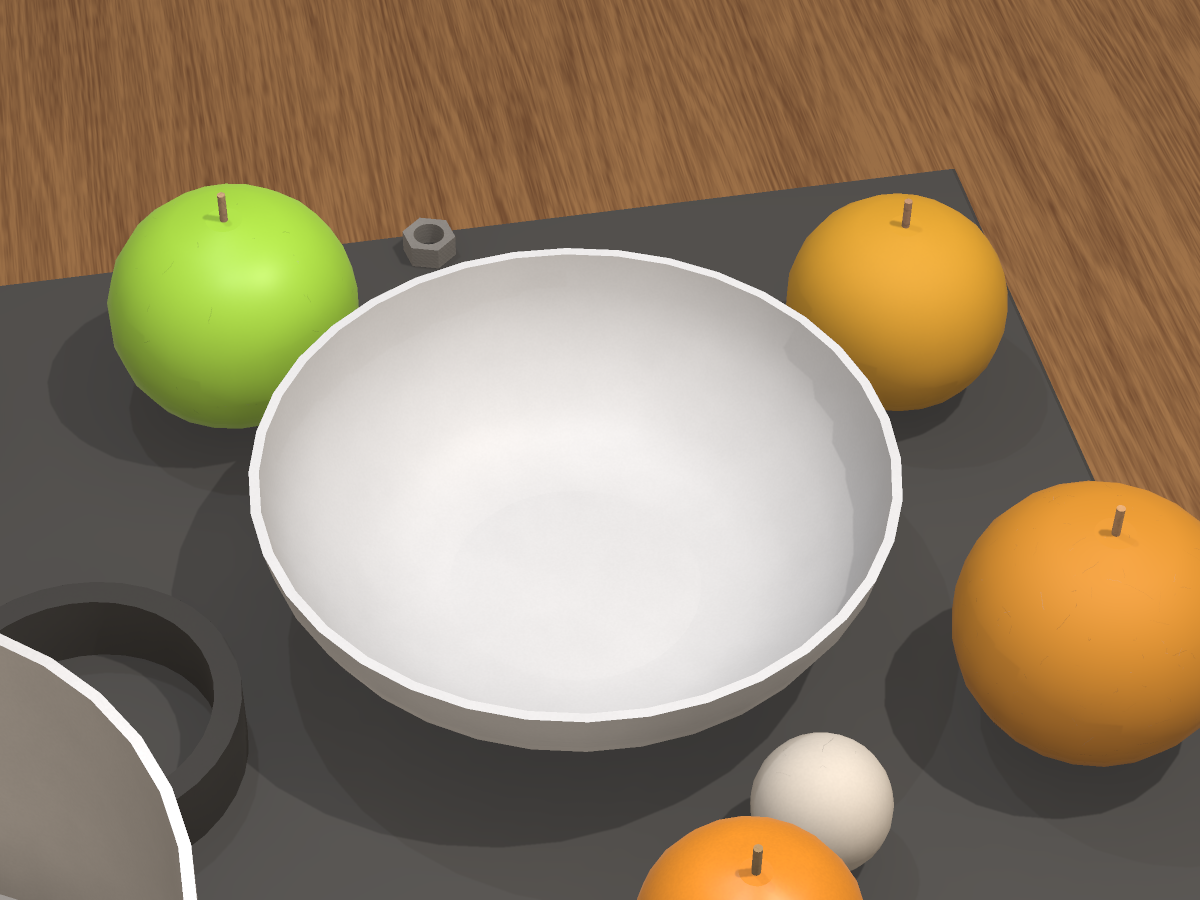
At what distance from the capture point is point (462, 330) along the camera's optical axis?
86.4cm

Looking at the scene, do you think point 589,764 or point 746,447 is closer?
point 589,764

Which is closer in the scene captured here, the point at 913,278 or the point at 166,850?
the point at 166,850

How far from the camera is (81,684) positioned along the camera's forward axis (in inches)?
25.99

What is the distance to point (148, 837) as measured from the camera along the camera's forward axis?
0.669 metres

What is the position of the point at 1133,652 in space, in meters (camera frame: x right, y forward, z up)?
(0.145, 0.739, -0.055)

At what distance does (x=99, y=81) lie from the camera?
2.132 metres

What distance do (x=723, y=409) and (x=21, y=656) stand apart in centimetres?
27.3

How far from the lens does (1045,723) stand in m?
0.754

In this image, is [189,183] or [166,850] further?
[189,183]

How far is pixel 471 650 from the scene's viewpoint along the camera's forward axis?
32.00 inches

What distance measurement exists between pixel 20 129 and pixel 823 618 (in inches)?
56.10

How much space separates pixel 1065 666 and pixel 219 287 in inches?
11.07

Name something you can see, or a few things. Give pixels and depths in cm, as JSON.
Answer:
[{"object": "nut", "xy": [426, 235], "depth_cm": 94.5}]

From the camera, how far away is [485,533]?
0.846 meters

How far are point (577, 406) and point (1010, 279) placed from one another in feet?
3.801

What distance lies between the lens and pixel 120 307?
2.777 ft

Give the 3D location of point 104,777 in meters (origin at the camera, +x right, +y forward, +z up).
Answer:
(-0.124, 0.677, -0.082)
